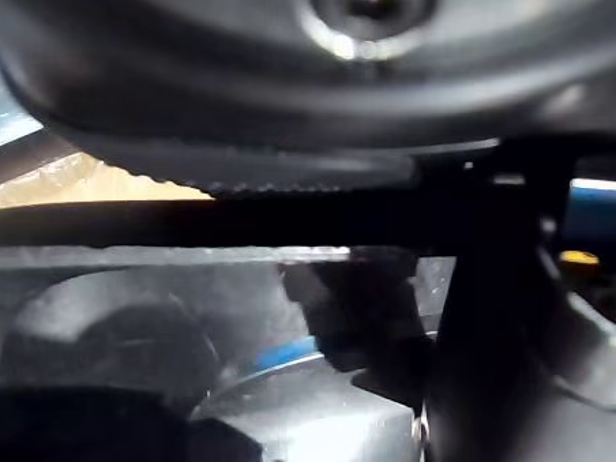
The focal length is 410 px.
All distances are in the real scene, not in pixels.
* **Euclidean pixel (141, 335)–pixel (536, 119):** 79 mm
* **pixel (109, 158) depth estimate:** 70 mm
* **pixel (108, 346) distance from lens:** 82 mm
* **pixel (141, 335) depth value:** 85 mm
